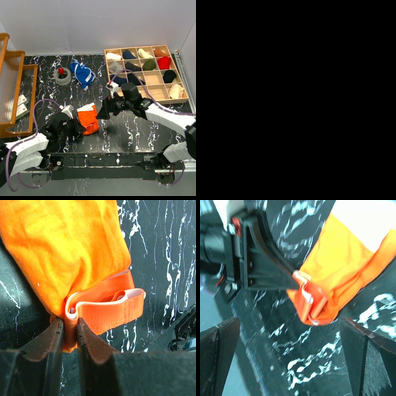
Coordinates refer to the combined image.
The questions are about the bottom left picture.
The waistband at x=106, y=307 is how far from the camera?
about 14.4 centimetres
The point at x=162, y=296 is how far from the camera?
about 32.7 centimetres
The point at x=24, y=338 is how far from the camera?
about 13.2 centimetres
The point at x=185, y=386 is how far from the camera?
about 3.2 centimetres
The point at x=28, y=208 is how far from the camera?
about 9.6 centimetres
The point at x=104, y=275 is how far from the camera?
about 14.5 centimetres
